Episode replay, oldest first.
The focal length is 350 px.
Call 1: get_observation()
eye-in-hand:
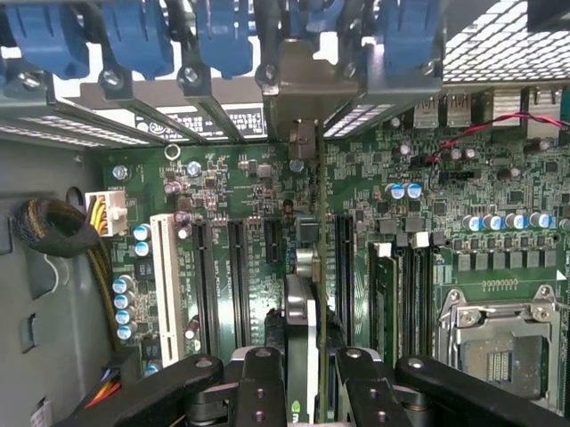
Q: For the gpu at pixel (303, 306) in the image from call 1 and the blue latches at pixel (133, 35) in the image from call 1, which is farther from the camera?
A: The gpu
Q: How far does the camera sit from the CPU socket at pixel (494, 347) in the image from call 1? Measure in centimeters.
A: 21.2 centimeters
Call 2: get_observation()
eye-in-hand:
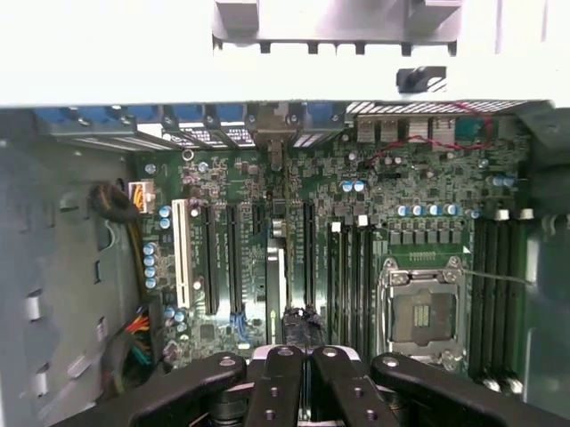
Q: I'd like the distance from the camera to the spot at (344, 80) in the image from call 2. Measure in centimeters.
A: 13.1 centimeters
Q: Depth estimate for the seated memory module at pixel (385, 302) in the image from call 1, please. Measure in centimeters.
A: 19.1 centimeters
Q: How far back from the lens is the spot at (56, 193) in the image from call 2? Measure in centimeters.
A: 18.6 centimeters
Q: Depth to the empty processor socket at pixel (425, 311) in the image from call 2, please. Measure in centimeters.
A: 29.7 centimeters
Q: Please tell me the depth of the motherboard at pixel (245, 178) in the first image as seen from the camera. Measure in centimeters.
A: 20.0 centimeters
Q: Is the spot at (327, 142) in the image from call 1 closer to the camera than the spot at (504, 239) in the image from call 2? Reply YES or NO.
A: YES
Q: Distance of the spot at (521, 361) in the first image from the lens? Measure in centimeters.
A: 21.4 centimeters
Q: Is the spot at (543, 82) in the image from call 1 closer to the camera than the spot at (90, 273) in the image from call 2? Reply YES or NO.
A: YES
